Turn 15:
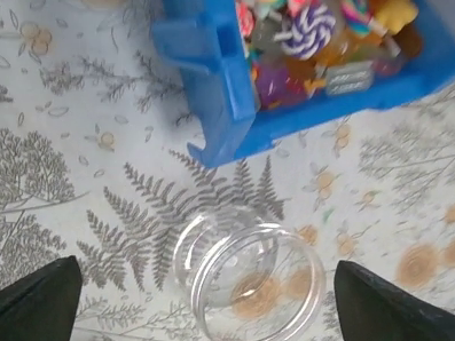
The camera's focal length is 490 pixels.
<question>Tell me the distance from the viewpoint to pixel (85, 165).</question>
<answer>0.295 m</answer>
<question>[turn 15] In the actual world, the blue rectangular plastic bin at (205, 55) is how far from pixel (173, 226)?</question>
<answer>0.150 m</answer>
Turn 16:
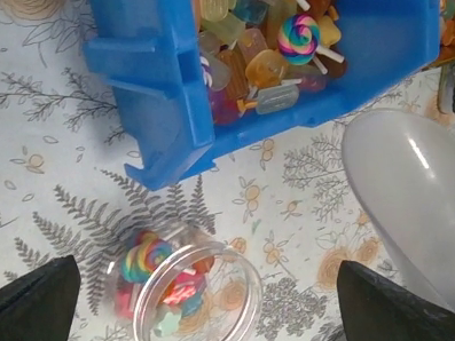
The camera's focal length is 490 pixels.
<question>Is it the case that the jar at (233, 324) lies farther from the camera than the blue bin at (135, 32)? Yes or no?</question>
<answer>yes</answer>
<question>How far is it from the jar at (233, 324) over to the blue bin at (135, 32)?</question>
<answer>0.256 m</answer>
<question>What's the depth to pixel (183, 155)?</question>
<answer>0.208 m</answer>
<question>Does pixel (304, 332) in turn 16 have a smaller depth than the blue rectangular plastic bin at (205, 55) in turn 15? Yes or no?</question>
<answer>no</answer>
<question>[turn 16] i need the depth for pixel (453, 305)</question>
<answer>0.201 m</answer>
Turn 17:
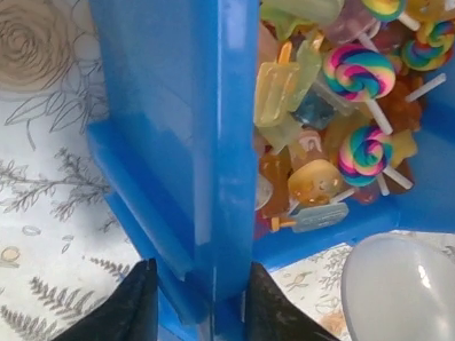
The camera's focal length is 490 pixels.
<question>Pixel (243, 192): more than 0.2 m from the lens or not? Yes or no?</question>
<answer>no</answer>
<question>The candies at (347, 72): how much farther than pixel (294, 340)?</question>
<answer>0.105 m</answer>
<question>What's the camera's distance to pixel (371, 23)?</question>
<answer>0.178 m</answer>
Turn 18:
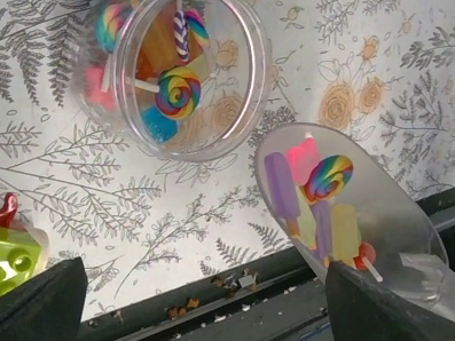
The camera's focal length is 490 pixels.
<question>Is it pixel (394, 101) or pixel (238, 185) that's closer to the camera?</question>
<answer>pixel (238, 185)</answer>
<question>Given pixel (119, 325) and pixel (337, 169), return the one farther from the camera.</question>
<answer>pixel (119, 325)</answer>
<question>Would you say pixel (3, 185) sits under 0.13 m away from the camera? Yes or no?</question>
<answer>no</answer>
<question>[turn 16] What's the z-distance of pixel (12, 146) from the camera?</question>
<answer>0.263 m</answer>
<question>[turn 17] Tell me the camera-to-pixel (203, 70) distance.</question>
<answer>0.097 m</answer>
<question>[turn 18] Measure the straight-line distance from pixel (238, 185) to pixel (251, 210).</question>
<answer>0.026 m</answer>
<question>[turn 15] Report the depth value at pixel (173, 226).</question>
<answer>0.324 m</answer>
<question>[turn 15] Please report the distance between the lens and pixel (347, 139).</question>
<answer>0.356 m</answer>
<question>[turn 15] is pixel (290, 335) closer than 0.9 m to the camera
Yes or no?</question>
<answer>yes</answer>
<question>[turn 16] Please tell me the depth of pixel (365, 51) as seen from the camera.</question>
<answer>0.292 m</answer>
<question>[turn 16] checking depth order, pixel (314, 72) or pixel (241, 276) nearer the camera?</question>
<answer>pixel (314, 72)</answer>
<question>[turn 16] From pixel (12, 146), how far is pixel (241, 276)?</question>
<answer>0.197 m</answer>
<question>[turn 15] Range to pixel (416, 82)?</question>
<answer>0.296 m</answer>
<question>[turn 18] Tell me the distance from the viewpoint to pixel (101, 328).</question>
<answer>0.311 m</answer>
